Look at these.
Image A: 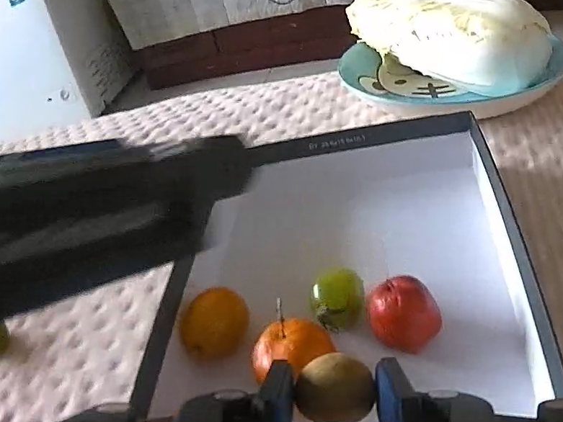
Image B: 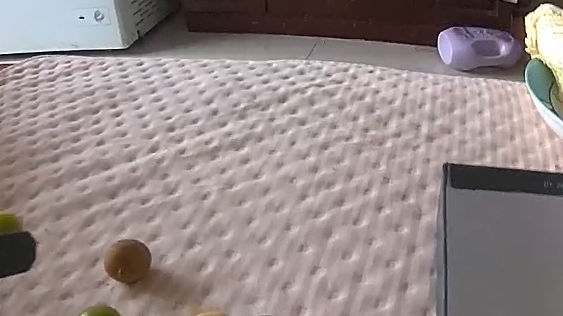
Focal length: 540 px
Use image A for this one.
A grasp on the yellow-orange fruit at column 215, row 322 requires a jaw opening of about 4 cm.
